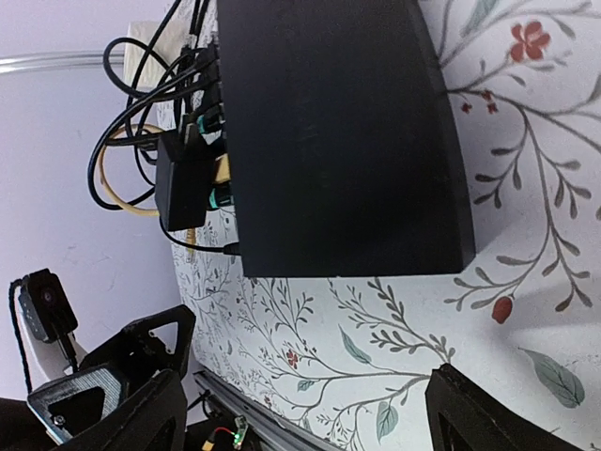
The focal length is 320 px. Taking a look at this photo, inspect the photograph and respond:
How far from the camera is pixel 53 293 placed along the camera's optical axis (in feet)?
0.631

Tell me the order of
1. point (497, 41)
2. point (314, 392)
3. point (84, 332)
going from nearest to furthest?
point (497, 41), point (314, 392), point (84, 332)

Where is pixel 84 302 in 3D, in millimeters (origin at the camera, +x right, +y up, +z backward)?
(-414, -149, -502)

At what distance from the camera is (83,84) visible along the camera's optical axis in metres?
0.567

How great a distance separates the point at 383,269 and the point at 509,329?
2.07 inches

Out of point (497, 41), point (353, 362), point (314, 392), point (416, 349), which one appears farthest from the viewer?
point (314, 392)

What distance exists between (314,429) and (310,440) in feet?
0.058

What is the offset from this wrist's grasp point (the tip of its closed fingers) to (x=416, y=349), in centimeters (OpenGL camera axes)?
(5.0, -0.4, -3.6)

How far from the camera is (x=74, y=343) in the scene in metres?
0.200

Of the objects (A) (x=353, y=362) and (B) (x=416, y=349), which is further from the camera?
(A) (x=353, y=362)

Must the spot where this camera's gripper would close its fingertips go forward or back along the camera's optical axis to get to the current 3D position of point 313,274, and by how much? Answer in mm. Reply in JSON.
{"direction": "forward", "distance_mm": 28}

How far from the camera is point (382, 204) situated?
0.100 metres

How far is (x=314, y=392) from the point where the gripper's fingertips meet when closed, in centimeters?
13.1

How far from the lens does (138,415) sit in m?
0.065

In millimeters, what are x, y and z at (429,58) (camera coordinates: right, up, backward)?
(42, 55, -91)

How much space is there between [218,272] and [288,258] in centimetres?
23.4

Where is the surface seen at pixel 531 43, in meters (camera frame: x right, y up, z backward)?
(0.074, 0.058, -0.073)

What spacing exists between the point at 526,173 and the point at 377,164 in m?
0.050

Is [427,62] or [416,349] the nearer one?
[427,62]

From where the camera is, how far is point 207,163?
0.161 meters

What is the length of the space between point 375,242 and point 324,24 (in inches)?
3.30

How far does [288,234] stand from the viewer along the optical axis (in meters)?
0.128

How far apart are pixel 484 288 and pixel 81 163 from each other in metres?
0.700

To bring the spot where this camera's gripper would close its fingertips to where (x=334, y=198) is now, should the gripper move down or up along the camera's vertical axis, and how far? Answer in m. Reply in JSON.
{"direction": "up", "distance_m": 0.061}

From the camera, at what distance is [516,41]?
0.253ft

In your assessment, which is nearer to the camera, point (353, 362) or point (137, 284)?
point (353, 362)

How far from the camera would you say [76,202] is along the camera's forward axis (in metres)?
0.529
